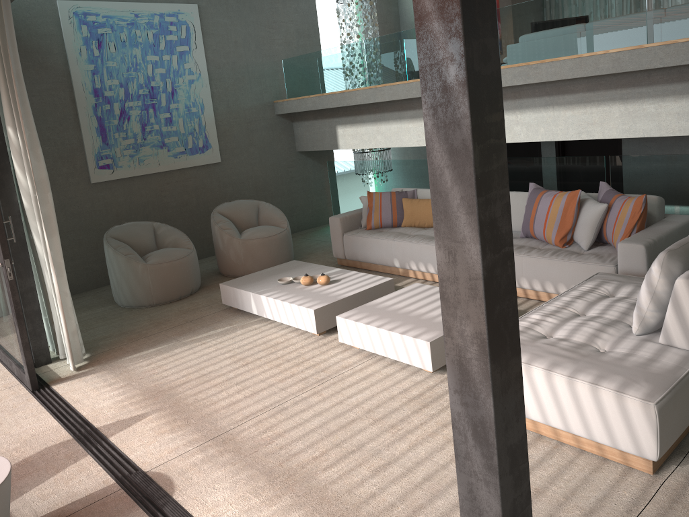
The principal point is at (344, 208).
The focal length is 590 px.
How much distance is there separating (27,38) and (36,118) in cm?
86

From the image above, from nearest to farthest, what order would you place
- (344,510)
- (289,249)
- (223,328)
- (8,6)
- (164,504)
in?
(344,510) < (164,504) < (8,6) < (223,328) < (289,249)

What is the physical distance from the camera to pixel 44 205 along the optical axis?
14.6 ft

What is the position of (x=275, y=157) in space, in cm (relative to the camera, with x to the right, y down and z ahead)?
(-100, -75, 863)

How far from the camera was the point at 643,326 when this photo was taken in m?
3.11

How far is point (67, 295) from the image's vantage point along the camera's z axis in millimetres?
4591

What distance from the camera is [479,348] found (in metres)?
1.29

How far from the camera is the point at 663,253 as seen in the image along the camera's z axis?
296cm

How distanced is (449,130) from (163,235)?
19.0ft

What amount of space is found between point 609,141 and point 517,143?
1265 mm

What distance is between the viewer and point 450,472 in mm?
2816

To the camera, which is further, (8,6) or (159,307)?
(159,307)

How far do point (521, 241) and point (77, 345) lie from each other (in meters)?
3.80

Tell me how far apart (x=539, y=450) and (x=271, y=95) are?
6.60 metres

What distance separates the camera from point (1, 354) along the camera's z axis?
194 inches

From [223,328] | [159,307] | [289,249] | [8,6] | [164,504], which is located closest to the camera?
[164,504]

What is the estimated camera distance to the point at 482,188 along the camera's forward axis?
4.04 ft

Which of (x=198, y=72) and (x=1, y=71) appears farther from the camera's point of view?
(x=198, y=72)

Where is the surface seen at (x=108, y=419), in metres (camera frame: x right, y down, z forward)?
(-1.48, 1.33, 3.74)

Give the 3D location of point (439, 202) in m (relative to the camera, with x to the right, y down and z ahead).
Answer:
(0.21, -0.01, 1.30)

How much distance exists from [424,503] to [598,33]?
425 cm

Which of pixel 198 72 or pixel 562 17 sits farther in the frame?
pixel 198 72

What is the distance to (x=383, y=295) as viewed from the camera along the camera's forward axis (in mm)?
5099
